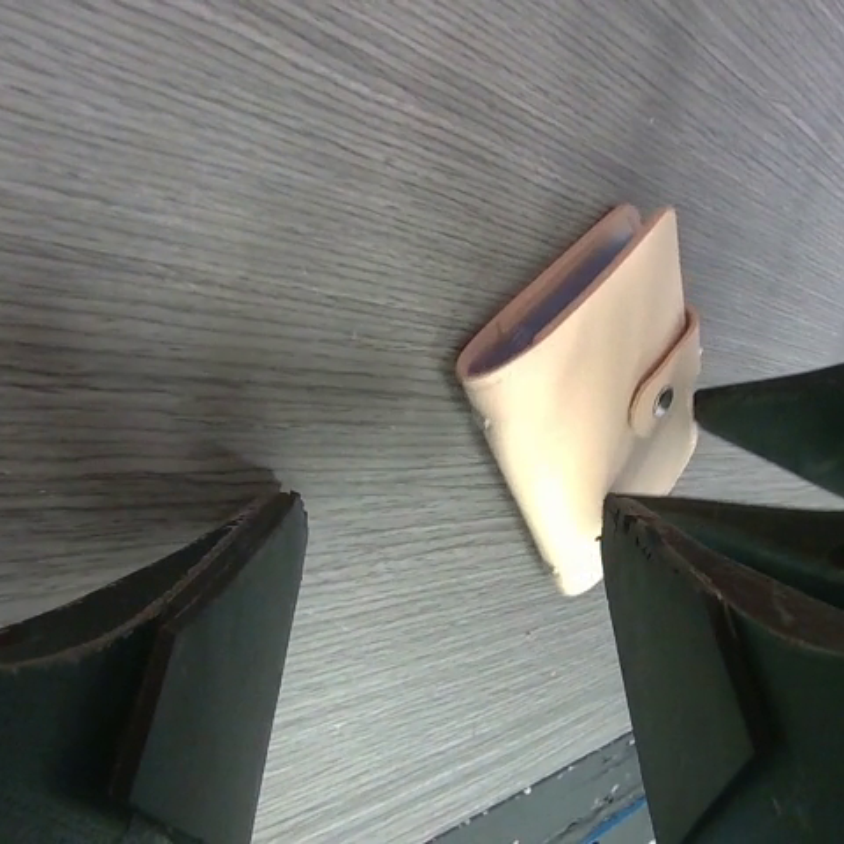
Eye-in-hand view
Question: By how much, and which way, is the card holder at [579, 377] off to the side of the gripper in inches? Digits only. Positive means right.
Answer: 1.3

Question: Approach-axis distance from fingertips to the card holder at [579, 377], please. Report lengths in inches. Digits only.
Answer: 1.7

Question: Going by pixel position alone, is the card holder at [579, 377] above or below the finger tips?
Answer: above

